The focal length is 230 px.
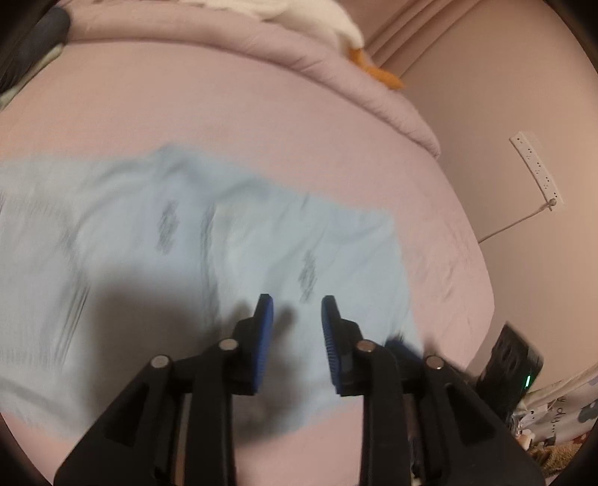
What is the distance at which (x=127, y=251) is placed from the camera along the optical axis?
12.1cm

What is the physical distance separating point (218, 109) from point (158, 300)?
21.7 cm

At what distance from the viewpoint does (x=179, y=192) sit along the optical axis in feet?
0.515

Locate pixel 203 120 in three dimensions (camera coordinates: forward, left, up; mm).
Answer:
(203, 99, 134)

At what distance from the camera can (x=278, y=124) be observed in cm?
27.0

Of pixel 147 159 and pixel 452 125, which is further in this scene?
pixel 452 125

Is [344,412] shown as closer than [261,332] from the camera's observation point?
No

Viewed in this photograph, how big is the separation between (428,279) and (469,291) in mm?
213

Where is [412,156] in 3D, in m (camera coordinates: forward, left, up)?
(0.559, -0.327, 0.257)

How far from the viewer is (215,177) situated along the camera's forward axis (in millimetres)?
178

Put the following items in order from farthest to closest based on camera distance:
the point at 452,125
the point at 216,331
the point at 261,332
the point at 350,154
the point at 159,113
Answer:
the point at 452,125 > the point at 350,154 > the point at 159,113 > the point at 216,331 > the point at 261,332

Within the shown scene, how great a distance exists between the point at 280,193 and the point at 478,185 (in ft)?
3.575

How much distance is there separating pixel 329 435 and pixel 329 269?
15.2 cm

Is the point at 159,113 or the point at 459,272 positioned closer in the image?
the point at 159,113

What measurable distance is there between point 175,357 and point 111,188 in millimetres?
128

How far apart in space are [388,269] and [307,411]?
18.5cm

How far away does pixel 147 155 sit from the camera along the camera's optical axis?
0.153 meters

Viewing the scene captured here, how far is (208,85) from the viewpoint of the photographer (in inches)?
9.12

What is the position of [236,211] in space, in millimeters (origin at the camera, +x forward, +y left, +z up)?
(180, 49, 28)

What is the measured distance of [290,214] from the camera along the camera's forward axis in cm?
21.3

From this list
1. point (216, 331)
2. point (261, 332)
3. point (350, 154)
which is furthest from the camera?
point (350, 154)

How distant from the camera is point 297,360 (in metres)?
0.158

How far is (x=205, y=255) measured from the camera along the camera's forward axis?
5.96 inches
